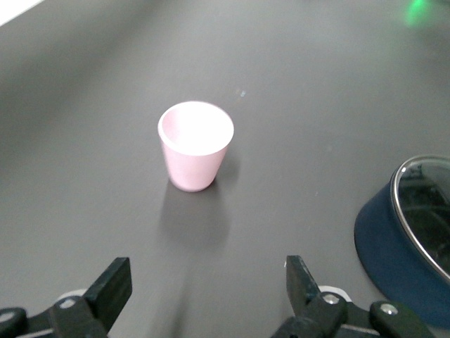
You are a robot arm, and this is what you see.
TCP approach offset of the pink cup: 0.168 m
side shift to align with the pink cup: Left by 0.028 m
